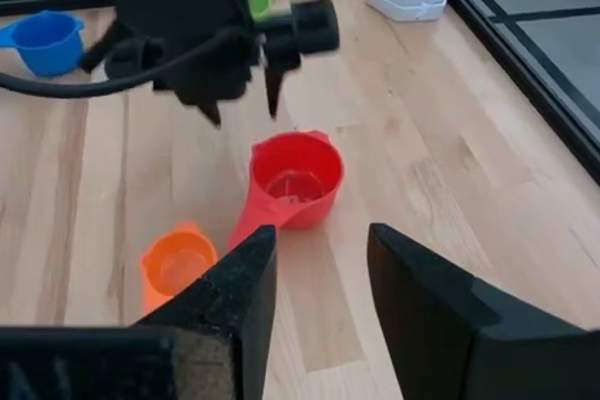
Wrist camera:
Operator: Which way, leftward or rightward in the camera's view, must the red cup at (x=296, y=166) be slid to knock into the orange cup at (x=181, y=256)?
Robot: Leftward
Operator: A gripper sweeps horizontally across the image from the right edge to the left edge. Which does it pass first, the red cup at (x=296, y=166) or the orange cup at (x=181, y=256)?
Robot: The red cup
